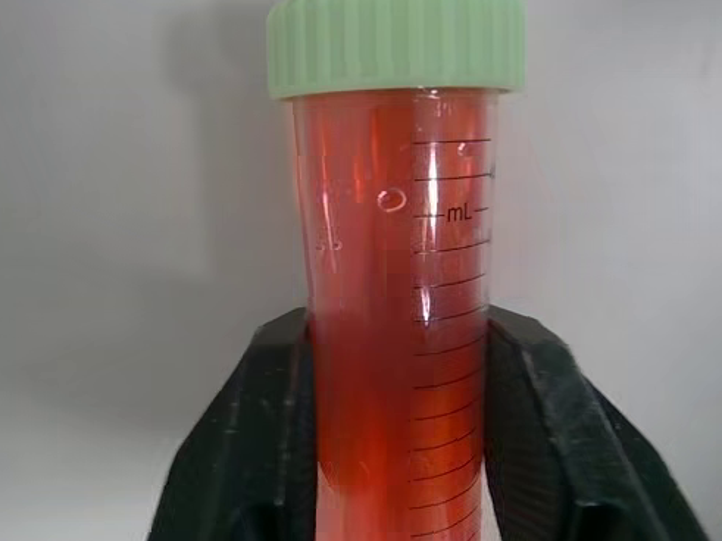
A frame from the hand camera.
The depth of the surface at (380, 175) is 7.6 cm.
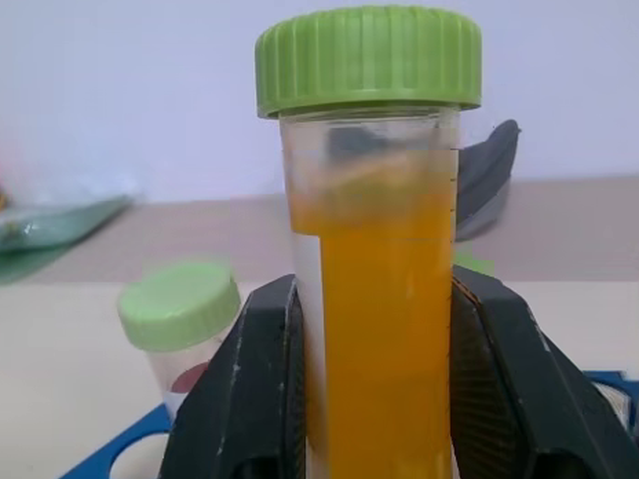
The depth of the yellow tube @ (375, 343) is 7.5 cm.
